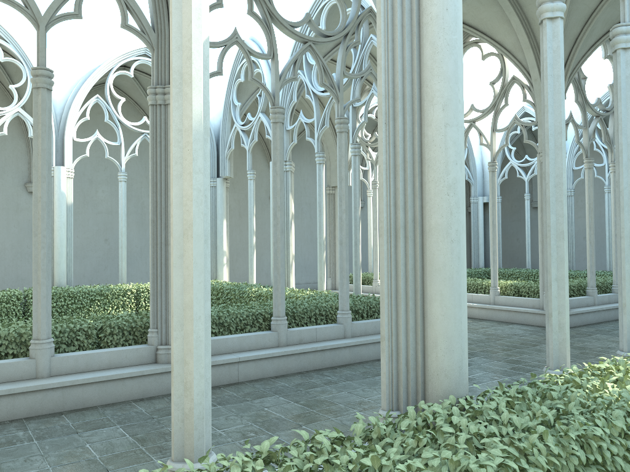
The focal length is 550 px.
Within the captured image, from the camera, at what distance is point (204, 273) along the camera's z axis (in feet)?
9.20

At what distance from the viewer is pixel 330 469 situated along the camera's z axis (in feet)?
7.84

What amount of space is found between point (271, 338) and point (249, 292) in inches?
194

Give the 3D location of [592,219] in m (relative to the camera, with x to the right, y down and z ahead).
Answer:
(6.99, -0.43, 13.73)

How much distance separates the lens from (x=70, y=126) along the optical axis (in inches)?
574

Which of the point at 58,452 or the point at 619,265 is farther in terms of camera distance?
the point at 619,265

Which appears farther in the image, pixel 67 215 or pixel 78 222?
pixel 78 222

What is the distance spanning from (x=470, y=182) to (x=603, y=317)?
11694 mm

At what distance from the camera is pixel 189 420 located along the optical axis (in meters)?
2.71

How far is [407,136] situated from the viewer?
140 inches

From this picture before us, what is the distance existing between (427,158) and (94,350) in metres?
5.34

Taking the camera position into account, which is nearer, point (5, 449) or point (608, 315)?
point (5, 449)

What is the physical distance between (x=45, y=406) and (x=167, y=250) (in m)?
2.33

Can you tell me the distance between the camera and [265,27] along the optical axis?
334 inches

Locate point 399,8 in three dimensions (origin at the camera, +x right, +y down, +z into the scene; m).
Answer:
(0.55, -1.49, 3.58)

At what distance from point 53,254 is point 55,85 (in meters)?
4.68

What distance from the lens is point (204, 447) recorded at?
2740 mm

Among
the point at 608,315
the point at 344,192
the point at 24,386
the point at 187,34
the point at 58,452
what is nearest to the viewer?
the point at 187,34

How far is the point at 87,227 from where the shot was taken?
61.7 feet

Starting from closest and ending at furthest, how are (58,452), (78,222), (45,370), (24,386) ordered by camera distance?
(58,452) < (24,386) < (45,370) < (78,222)

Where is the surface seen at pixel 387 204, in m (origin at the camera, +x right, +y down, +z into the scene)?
(0.47, -0.20, 3.56)

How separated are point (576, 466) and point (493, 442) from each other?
567 mm

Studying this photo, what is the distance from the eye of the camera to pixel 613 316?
1359cm
